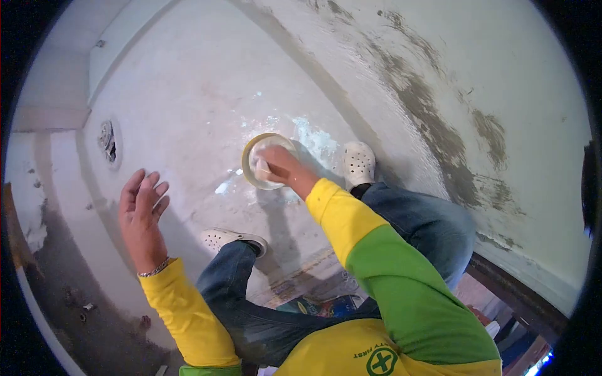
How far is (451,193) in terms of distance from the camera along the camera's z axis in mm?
314

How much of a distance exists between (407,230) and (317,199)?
0.641ft

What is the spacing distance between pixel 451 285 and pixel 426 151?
0.857ft

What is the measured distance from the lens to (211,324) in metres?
0.231

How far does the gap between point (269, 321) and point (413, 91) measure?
52.7cm

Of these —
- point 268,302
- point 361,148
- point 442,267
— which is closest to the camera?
point 442,267

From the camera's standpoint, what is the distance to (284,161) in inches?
15.73

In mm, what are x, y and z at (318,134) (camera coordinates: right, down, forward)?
(58, -200, 678)

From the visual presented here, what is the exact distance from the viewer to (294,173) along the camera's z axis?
0.397 m

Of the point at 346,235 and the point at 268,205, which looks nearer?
the point at 346,235

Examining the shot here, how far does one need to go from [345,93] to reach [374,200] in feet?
1.010

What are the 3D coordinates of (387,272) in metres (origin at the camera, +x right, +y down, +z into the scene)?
(0.110, 0.107, 0.217)

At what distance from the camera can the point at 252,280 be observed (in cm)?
73.3

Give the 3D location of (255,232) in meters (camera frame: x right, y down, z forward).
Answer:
(-0.181, 0.165, 0.727)

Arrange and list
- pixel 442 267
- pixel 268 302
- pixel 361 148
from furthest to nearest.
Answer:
pixel 268 302 → pixel 361 148 → pixel 442 267

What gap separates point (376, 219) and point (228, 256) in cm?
43.3

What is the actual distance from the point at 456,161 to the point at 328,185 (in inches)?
9.52

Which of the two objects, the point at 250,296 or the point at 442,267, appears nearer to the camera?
the point at 442,267

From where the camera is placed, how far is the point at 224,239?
0.679 m

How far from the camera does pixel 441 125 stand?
23.7 cm

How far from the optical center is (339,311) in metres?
0.598

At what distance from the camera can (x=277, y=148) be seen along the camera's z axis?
1.343 feet
